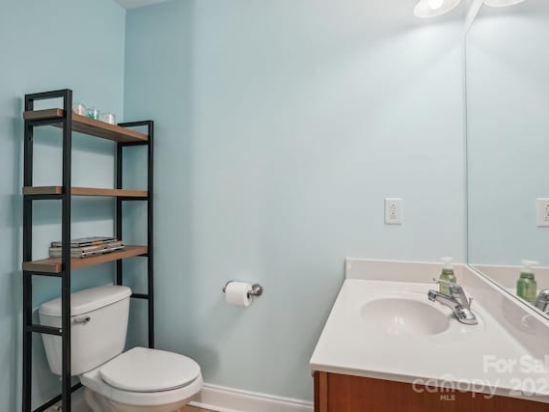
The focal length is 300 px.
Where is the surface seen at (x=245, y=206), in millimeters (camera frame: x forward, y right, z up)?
(1685, -161, 0)

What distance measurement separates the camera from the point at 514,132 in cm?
101

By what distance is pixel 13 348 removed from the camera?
4.27 feet

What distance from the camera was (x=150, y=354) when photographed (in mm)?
1576

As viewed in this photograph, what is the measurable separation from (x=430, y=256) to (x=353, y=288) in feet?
1.35

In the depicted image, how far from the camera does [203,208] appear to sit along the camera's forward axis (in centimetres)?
176

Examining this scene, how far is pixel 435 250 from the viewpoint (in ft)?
4.68

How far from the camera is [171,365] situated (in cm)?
147

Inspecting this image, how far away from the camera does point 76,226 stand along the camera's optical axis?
1.63 m

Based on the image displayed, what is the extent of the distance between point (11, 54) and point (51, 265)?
3.02ft

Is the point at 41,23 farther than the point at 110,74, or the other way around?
the point at 110,74

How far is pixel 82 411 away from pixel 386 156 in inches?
83.0

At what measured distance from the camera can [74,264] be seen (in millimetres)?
1332

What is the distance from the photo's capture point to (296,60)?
161 cm

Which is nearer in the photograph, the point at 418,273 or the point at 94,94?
the point at 418,273

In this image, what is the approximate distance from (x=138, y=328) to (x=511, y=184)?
2.05 meters

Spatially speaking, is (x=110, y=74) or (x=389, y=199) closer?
(x=389, y=199)

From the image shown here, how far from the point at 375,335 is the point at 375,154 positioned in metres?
0.90

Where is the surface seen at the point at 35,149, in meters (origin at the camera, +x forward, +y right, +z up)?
(1.39, -1.10, 0.26)

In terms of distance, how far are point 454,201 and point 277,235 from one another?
873mm

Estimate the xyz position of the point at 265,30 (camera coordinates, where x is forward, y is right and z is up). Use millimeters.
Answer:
(1666, -48, 966)
